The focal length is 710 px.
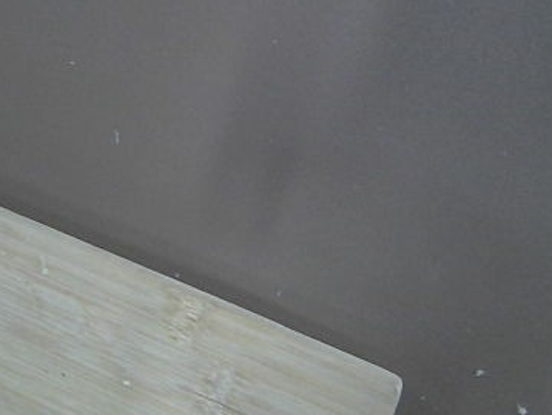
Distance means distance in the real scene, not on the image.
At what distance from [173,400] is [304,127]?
12.0cm

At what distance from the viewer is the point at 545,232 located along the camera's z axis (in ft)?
0.91

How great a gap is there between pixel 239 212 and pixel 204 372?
65 millimetres

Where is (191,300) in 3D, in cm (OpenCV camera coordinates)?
(-3.3, 3.6, 28.4)

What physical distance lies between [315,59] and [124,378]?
150 millimetres

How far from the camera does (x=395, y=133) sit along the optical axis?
0.29 meters

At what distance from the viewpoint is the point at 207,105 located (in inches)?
11.86

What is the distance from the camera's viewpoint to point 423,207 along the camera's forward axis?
28.5 cm

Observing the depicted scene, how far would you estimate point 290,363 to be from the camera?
0.911 feet

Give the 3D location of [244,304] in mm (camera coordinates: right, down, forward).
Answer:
(-13, 40, 297)

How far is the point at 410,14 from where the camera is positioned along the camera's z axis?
0.939 feet

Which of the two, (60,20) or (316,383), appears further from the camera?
(60,20)

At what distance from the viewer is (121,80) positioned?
1.013ft

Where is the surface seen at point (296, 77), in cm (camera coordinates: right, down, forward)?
(0.9, -5.4, 29.4)

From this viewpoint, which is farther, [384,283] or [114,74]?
[114,74]

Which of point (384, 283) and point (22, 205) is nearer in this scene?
point (384, 283)

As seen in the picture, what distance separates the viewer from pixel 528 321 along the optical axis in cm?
27.7

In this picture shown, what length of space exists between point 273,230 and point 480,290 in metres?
0.08

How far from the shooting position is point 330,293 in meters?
0.29

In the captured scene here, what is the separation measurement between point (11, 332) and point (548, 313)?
0.696ft

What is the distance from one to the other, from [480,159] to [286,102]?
8.1 cm
